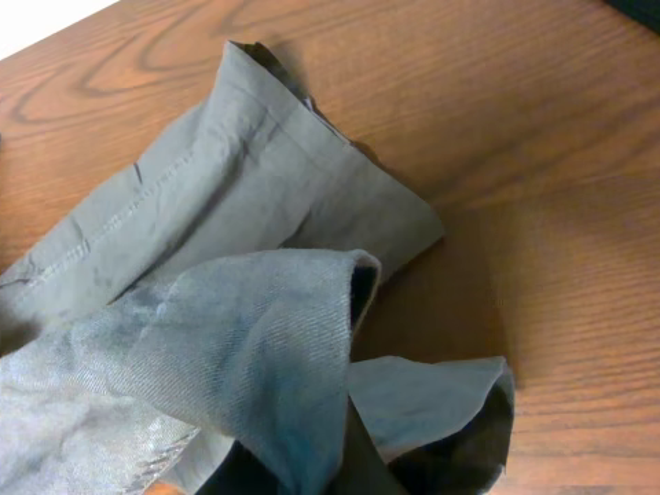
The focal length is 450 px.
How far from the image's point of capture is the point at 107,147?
463mm

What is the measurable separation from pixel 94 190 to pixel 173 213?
11.5cm

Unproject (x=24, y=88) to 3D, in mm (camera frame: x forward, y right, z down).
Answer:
(541, -389, -202)

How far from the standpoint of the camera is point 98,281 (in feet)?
1.355

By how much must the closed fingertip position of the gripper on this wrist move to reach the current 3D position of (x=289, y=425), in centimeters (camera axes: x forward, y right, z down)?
(-2.4, -0.1, -0.6)

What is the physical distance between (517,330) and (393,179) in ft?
0.448

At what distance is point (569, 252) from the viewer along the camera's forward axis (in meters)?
0.294

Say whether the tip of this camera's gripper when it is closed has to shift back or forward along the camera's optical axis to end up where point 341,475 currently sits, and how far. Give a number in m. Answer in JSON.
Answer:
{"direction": "back", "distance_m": 0.037}

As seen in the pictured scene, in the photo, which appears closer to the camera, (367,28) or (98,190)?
(367,28)

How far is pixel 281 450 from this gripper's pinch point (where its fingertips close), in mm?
32

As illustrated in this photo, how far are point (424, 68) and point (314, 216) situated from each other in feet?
0.482

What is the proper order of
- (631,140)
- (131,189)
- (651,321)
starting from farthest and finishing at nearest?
(131,189) → (631,140) → (651,321)

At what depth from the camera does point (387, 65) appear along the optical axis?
0.370 metres

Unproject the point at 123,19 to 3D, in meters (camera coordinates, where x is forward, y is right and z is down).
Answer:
(0.502, -0.241, -0.265)

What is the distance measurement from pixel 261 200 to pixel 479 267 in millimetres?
180

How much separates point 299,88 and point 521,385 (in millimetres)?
292

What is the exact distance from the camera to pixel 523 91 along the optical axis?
327mm

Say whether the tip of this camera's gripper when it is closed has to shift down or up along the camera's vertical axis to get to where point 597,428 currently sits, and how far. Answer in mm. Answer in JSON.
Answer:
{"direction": "down", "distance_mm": 72}

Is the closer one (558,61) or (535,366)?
(535,366)

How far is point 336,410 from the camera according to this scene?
7.3cm

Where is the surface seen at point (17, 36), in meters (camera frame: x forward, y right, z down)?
(0.545, -0.402, -0.271)

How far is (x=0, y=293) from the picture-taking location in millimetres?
451

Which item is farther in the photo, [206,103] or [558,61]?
[206,103]

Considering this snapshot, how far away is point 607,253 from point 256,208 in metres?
0.255

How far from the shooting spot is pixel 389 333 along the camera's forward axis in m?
0.321

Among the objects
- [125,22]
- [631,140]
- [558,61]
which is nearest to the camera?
[631,140]

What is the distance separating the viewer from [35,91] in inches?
20.92
